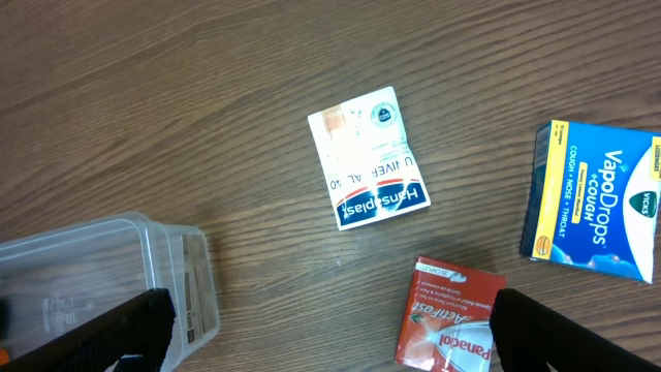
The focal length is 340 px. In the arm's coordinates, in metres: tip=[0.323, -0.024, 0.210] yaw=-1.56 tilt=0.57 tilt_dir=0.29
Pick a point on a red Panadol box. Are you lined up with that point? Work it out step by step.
Red Panadol box: at (446, 340)
Spot straight below the gripper: (370, 249)
Offset right in the image ~ 0.060 m
Offset up in the image ~ -0.067 m
Image right, in the arm's axes = (cos(yaw), sin(yaw)) = (cos(-1.56), sin(-1.56)) = (0.011, -1.000)
Image up, in the arm's axes = (-sin(yaw), cos(yaw)) = (1.000, 0.011)
Move = offset right * image right + offset up * image up = 0.060 * (0.011, -1.000) + (-0.067) * (1.000, 0.011) = (-0.066, -0.061) m
Target = tip + move = (0.323, -0.024) + (-0.066, -0.061) = (0.257, -0.085) m
Distance to move = sqrt((-0.066)**2 + (-0.061)**2) = 0.090 m
Lined up (within 0.02 m)? 0.090 >= 0.02, so no
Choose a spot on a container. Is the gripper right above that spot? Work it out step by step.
Container: at (76, 269)
Spot straight below the gripper: (370, 249)
Offset right in the image ~ -0.327 m
Offset up in the image ~ -0.028 m
Image right, in the arm's axes = (cos(yaw), sin(yaw)) = (cos(-1.56), sin(-1.56)) = (0.011, -1.000)
Image up, in the arm's axes = (-sin(yaw), cos(yaw)) = (1.000, 0.011)
Move = offset right * image right + offset up * image up = -0.327 * (0.011, -1.000) + (-0.028) * (1.000, 0.011) = (-0.032, 0.327) m
Target = tip + move = (0.323, -0.024) + (-0.032, 0.327) = (0.291, 0.303) m
Distance to move = sqrt((-0.032)**2 + 0.327**2) = 0.329 m
Lined up (within 0.02 m)? 0.329 >= 0.02, so no
